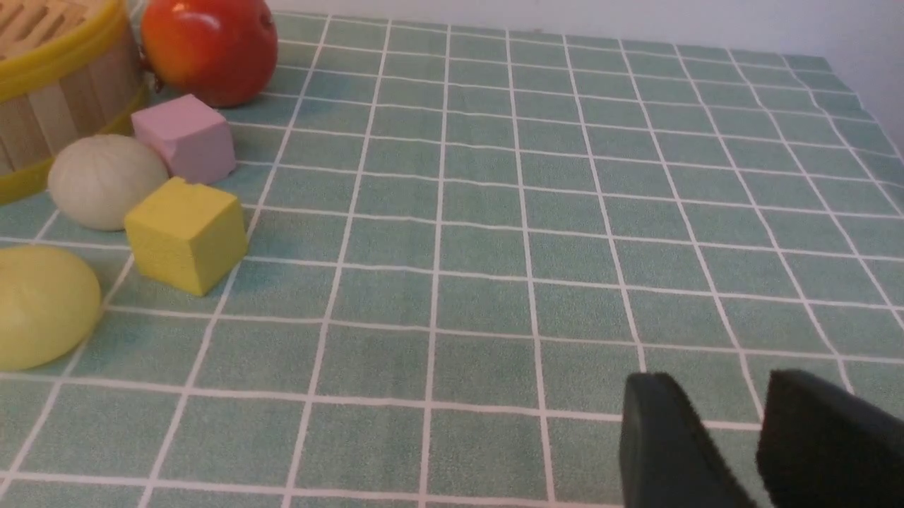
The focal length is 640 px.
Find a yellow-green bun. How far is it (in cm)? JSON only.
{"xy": [48, 281], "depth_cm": 26.3}
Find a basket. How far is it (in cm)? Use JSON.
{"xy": [73, 87], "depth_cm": 34.3}
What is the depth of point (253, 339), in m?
0.294
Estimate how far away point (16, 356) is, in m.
0.260
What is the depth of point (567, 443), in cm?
26.9
